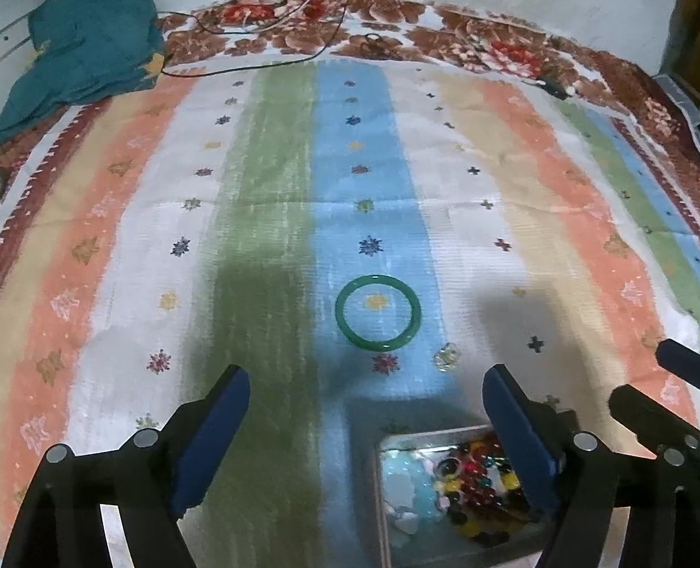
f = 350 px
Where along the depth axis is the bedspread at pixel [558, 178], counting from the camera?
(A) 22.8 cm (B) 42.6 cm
B
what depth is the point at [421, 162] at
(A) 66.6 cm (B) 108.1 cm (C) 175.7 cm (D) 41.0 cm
D
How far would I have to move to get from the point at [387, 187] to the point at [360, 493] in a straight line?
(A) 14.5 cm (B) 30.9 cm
B
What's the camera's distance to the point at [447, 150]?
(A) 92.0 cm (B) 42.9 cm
B
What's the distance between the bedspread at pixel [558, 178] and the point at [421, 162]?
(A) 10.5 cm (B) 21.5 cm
B
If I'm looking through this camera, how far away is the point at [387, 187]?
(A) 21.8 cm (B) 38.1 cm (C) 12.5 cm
B
